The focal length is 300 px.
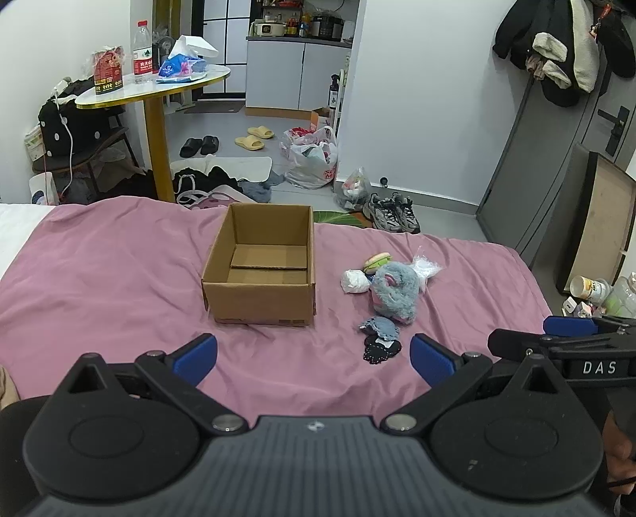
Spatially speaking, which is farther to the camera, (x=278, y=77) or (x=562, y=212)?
(x=278, y=77)

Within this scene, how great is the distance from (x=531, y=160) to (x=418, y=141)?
0.61 m

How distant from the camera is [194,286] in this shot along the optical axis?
19.40 inches

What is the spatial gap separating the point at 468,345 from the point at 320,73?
95.75 inches

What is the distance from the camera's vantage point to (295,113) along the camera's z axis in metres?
2.39

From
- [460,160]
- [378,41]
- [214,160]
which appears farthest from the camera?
[214,160]

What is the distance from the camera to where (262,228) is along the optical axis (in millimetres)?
554

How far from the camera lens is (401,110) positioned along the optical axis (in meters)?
1.27

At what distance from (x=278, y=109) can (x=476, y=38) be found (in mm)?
1852

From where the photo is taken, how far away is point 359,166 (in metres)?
1.51

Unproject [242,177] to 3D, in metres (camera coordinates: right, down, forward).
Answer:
(-0.409, -0.507, 1.606)

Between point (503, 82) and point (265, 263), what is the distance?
4.866 feet

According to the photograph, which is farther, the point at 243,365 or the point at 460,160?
the point at 460,160

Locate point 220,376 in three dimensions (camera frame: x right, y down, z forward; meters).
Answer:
(-0.130, 0.152, 0.375)

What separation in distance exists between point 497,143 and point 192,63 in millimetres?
1520

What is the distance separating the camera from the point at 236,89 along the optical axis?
263.5cm

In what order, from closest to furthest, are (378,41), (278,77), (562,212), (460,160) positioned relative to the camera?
(562,212) < (378,41) < (460,160) < (278,77)

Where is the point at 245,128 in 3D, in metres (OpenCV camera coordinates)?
(-0.553, -1.116, 2.181)

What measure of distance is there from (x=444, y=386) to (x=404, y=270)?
0.41 meters

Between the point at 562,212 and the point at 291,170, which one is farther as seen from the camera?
the point at 291,170

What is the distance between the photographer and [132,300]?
0.45 meters

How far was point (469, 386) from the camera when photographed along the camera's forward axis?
7.1 centimetres

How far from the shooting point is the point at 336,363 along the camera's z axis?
0.41 meters
